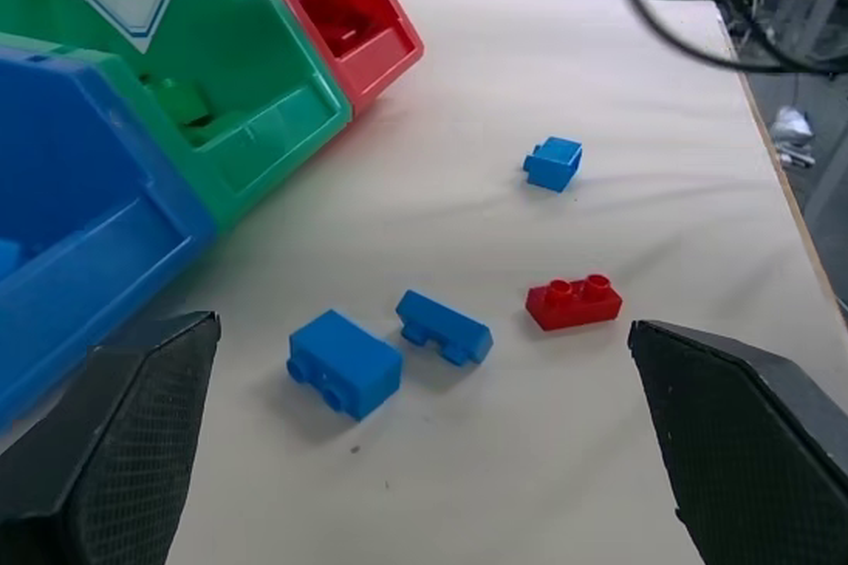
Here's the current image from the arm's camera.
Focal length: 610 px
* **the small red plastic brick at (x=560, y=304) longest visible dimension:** 33 mm.
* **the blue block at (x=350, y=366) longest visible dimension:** 34 mm.
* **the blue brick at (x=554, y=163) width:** 25 mm.
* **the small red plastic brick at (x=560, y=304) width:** 16 mm.
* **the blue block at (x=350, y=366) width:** 24 mm.
